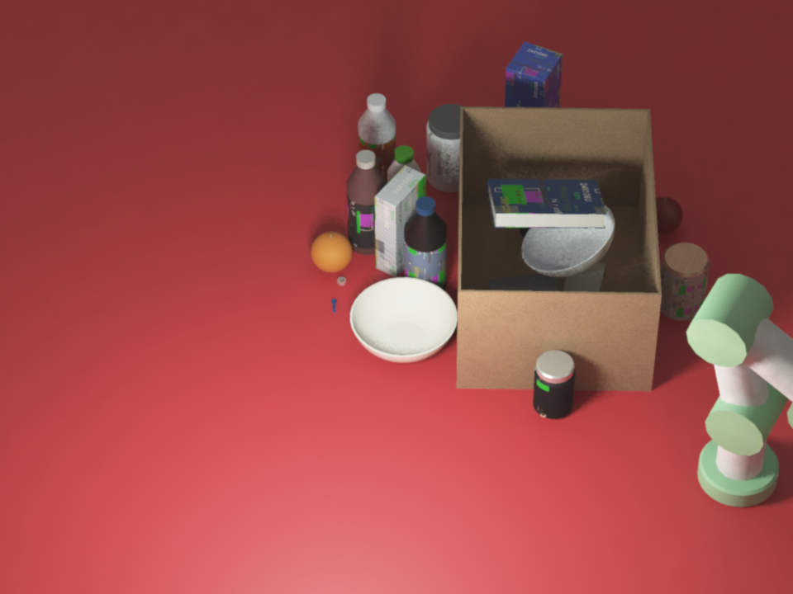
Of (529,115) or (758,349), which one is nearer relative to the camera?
(758,349)

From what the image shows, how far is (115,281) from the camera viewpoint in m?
3.970

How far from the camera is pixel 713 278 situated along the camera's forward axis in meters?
3.966

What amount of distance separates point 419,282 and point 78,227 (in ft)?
1.921

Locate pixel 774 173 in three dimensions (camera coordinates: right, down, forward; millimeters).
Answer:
(631, -206, 4127)

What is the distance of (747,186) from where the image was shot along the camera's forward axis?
161.66 inches

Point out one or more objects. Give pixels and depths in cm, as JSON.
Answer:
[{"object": "bottle", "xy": [363, 202], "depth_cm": 391.7}]

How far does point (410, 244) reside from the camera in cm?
385.6

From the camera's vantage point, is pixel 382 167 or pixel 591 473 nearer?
pixel 591 473

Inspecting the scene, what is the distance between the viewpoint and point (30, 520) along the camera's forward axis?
3646 millimetres

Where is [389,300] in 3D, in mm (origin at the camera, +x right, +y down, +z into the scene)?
(-11, 6, 3907)

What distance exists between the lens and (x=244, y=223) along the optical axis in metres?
4.057

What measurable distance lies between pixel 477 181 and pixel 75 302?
2.235 ft

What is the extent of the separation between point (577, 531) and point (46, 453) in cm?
80.9

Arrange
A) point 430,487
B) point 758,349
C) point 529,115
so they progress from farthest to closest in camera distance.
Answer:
1. point 529,115
2. point 430,487
3. point 758,349

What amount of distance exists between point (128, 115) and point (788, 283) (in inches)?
45.56

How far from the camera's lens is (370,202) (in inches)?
154.23

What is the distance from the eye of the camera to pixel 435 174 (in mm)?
4076
